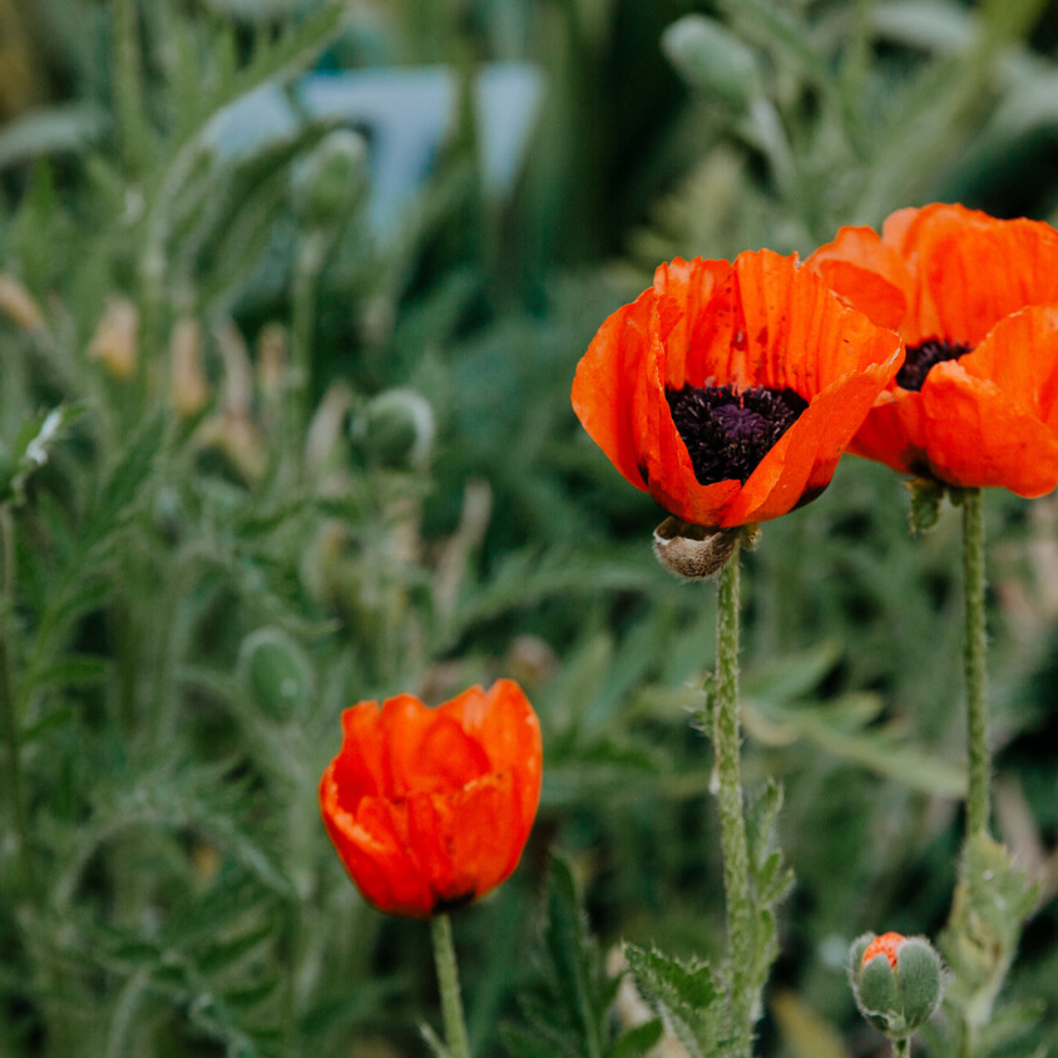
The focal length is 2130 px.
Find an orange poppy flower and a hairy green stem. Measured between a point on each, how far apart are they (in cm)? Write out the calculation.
Orange poppy flower: pixel (732, 386), depth ≈ 59.0 cm
Hairy green stem: pixel (731, 797), depth ≈ 55.3 cm
Difference across the image ≈ 11.0 cm
Depth difference = 59.0 - 55.3 = 3.7 cm
Distance = sqrt(difference across the image^2 + depth difference^2) = sqrt(11.0^2 + 3.7^2) = 11.6 cm
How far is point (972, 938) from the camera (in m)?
0.611
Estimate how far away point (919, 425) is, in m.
0.569
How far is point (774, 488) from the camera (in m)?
0.530
